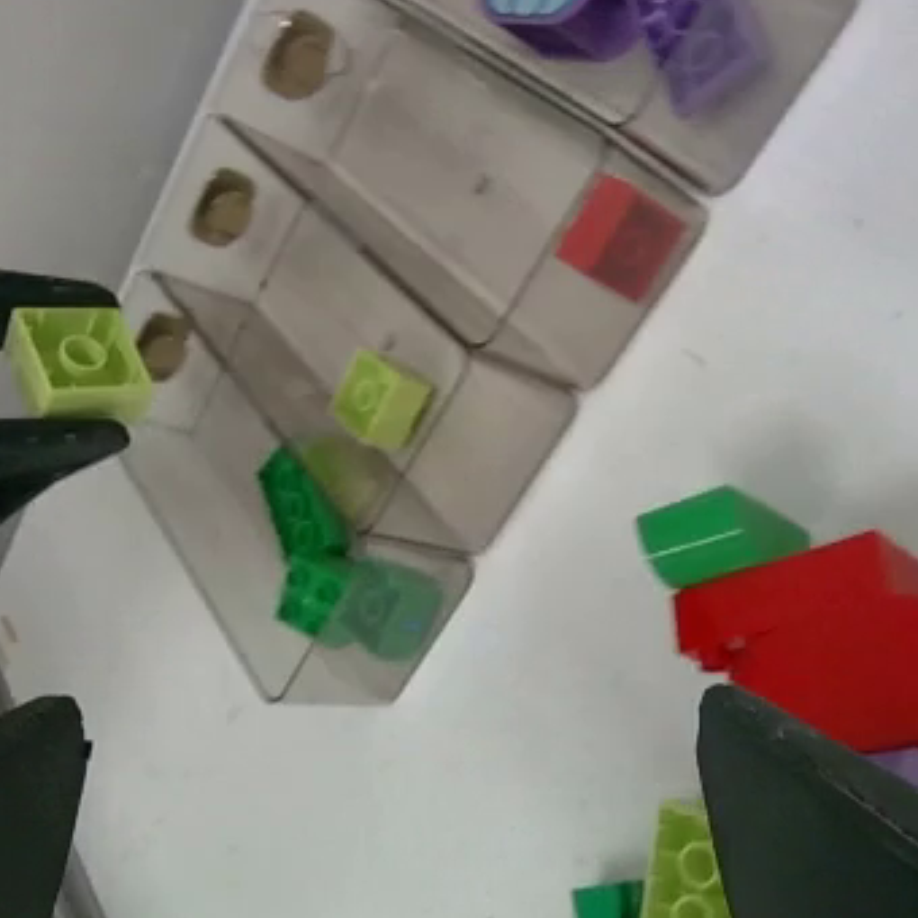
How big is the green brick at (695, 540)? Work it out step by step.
True size ≈ 3.9 cm
Endpoints: (648, 556), (778, 513)
Size in the image = √((778 − 648)² + (556 − 513)²) = 137 px
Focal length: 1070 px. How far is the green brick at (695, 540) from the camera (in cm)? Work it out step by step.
Distance = focal length × true size / size in the image = 1070 × 3.9 / 137 = 30.5 cm
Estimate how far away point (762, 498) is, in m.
0.337
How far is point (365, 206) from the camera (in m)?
0.496
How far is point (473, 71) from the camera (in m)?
0.455
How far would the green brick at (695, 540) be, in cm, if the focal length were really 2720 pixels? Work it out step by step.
Distance = focal length × true size / size in the image = 2720 × 3.9 / 137 = 77.4 cm
